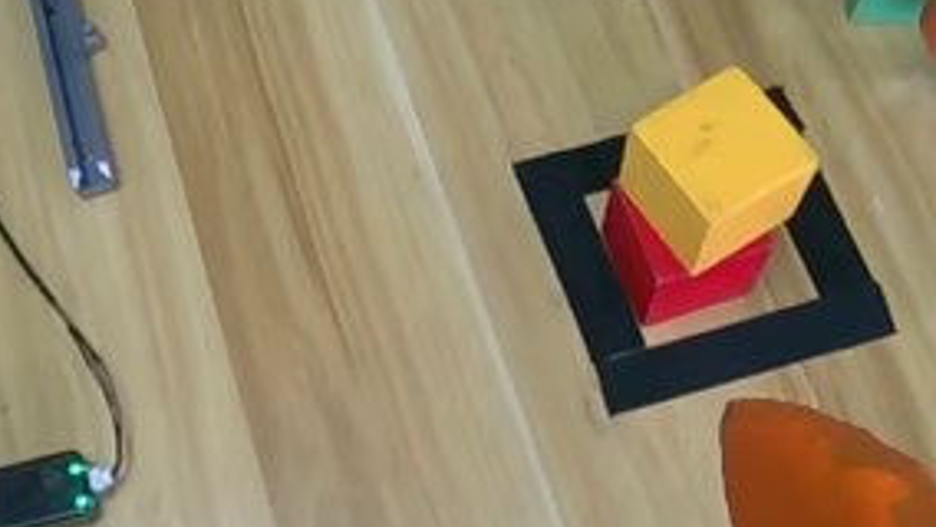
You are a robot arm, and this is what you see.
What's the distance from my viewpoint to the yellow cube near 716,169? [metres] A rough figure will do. 0.38
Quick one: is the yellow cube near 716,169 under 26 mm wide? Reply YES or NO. NO.
